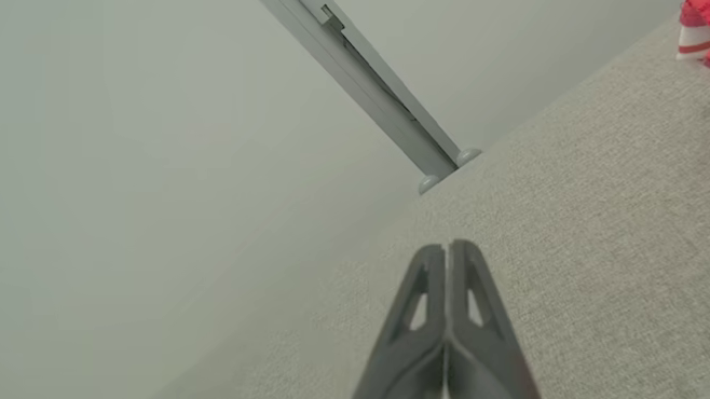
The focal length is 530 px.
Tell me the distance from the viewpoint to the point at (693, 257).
18.3 centimeters

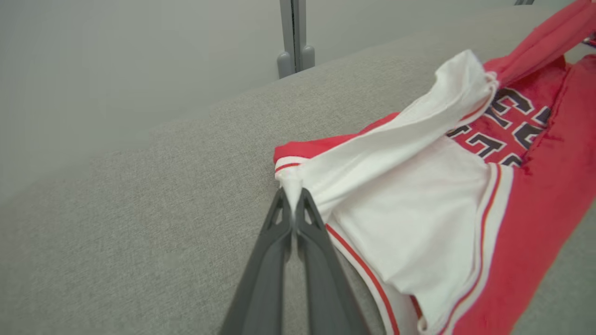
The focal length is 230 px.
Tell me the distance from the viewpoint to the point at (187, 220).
19.1 centimeters

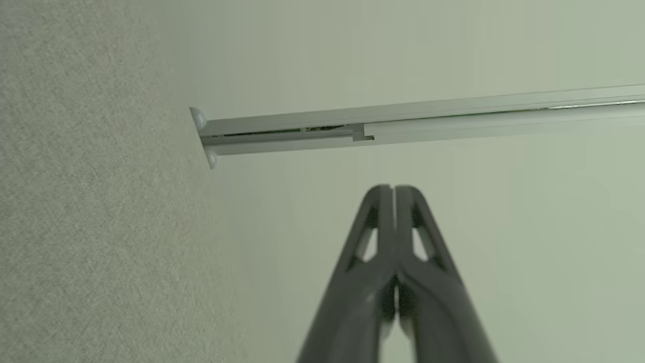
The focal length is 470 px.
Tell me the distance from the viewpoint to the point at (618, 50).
63.9 centimeters

